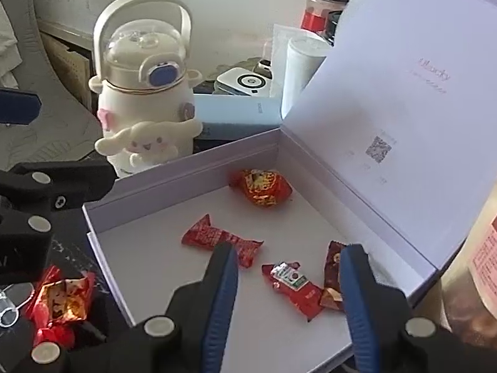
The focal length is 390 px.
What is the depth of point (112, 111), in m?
0.329
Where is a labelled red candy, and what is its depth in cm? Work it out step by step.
Pixel: (293, 286)
Edge pixels: (275, 264), (320, 313)
Apparent size = sqrt((320 - 275)**2 + (313 - 264)**2) = 67 px
True size ~ 5.7 cm
Distance from the camera = focal length * true size / apparent size = 390 * 5.7 / 67 = 33.2 cm
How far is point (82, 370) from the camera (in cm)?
6.3
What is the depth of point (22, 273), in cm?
8.9
